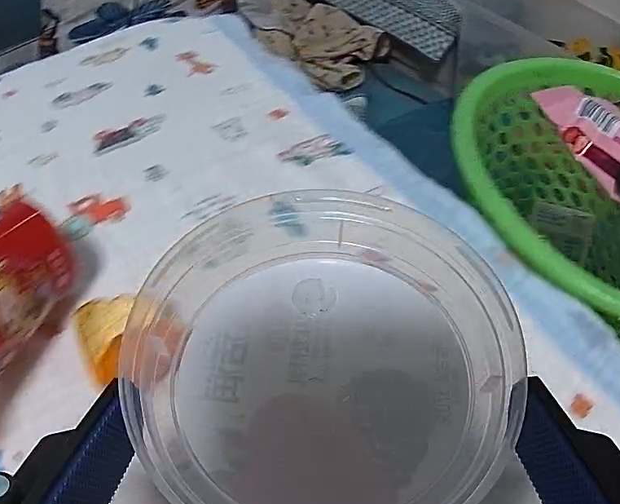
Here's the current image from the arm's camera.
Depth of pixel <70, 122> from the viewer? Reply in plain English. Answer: Roughly 36.0 cm from the viewpoint.
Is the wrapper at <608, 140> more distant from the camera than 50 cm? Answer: nope
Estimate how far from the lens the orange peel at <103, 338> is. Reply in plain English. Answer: I'd estimate 20.4 cm.
